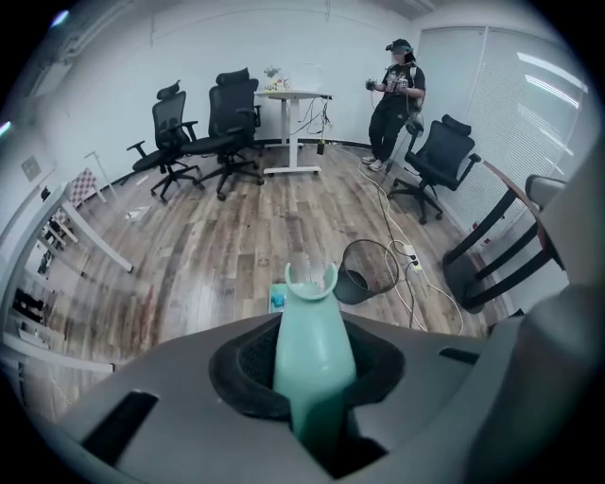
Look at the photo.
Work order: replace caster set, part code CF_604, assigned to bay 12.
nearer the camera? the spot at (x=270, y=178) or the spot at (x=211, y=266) the spot at (x=211, y=266)
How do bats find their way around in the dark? Many bats make high-pitched sounds and listen for the echoes.
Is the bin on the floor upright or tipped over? Upright
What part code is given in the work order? CF_604
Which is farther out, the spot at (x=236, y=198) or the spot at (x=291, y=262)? the spot at (x=236, y=198)
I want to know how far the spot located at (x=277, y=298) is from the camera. 668 millimeters
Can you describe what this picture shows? A wide-angle view of a room with a wood-look floor, black office chairs, a small white table, a bin and a person near the far wall, with a pale green object in the foreground.
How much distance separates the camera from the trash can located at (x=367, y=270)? 698 millimeters
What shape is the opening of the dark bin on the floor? Round
